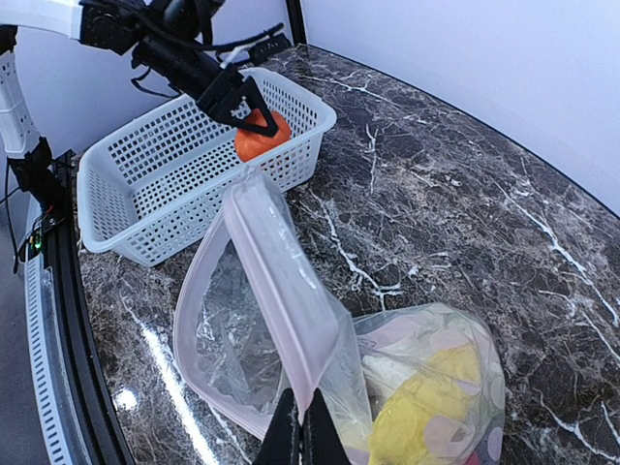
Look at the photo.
**Is the camera closer to pixel 565,232 than to pixel 102,39?
A) No B) Yes**
A) No

**Along the viewing direction, how far away is pixel 85,303?
A) 87 cm B) 8 cm C) 40 cm D) 18 cm**
C) 40 cm

**Is it pixel 575,265 or pixel 553,122 that's closer to the camera?
A) pixel 553,122 B) pixel 575,265**
B) pixel 575,265

**Estimate the camera's range to pixel 513,326.
A) 7 cm B) 62 cm C) 30 cm D) 14 cm**
C) 30 cm

**Tell me if pixel 126,386 is nearer to the camera than 60 cm.
A) No B) Yes**
B) Yes

**In the actual world, pixel 513,326 is how far from pixel 575,265?
A) 8 cm B) 14 cm C) 4 cm**
B) 14 cm

**What is the Euclidean distance between pixel 553,122 and pixel 102,39?
A) 65 cm B) 141 cm**
A) 65 cm

